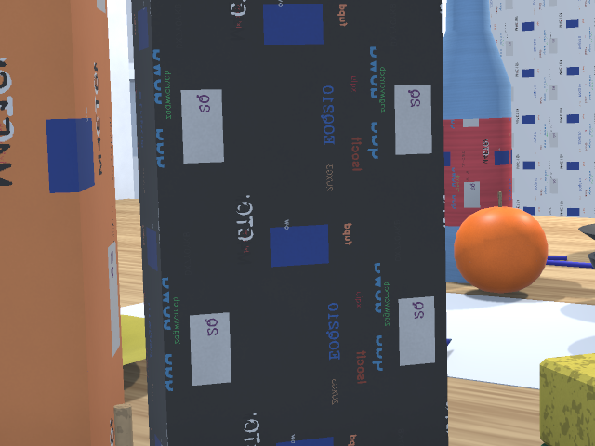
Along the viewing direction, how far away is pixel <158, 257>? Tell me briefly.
Roughly 328 mm.
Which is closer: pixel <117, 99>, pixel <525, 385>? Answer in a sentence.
Pixel <525, 385> is the nearer one.
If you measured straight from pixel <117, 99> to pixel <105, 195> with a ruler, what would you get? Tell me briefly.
Approximately 1290 mm.
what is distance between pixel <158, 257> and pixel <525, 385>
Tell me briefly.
Just about 234 mm.
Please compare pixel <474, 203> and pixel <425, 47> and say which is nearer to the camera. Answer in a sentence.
That's pixel <425, 47>.
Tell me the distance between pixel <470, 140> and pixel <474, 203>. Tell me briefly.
approx 44 mm
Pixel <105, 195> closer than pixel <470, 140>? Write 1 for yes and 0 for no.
1
